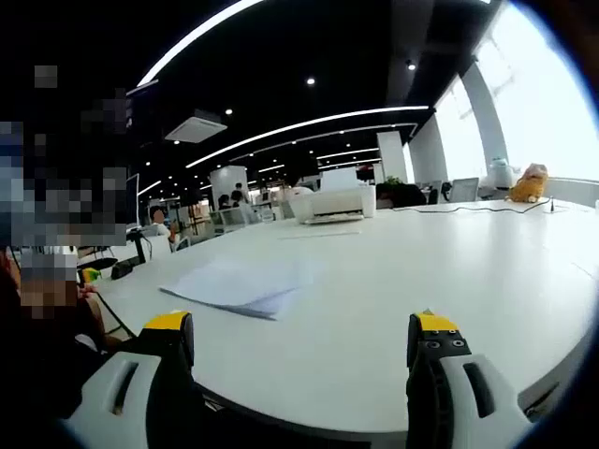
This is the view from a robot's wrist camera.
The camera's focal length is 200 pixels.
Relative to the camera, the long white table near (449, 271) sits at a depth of 22.6 cm.
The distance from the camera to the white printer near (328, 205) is 93.9 cm.
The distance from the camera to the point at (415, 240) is 40.7 cm.
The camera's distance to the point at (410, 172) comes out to 558.9 cm.
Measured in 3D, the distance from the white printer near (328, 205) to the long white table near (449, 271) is 73.9 cm.
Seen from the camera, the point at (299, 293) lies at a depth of 26.9 cm.
